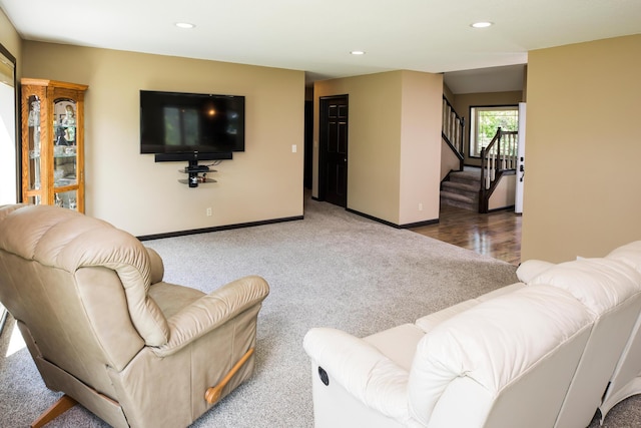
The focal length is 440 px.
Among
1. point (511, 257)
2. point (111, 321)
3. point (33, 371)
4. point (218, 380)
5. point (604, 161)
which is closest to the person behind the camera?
point (111, 321)

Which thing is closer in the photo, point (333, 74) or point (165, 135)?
point (165, 135)

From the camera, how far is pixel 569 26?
3.54m

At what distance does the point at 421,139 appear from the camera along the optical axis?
265 inches

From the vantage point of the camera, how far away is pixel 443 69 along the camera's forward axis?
6.27 m

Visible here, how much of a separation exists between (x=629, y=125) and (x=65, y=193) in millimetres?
5650

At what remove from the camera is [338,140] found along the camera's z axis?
26.5 feet

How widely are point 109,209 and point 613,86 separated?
5.57m

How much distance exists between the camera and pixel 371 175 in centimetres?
721

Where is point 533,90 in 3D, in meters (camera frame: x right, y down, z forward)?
(2.22, -1.28, 4.54)

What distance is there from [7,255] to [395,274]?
3468 millimetres

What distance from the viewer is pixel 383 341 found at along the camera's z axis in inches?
82.3

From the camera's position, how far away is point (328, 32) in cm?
400

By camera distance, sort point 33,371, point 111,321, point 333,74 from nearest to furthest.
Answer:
1. point 111,321
2. point 33,371
3. point 333,74

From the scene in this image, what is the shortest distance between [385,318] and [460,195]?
230 inches

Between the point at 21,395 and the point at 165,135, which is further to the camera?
the point at 165,135

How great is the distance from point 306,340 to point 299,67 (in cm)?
531

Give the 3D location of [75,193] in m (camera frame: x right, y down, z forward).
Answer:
(-2.77, -0.23, 4.93)

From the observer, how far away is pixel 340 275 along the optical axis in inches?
176

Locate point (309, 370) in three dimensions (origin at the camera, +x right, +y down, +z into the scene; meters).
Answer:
(-0.07, 0.97, 2.71)

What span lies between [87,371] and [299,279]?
8.43ft

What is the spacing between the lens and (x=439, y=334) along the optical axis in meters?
1.13

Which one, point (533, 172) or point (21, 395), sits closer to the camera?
point (21, 395)
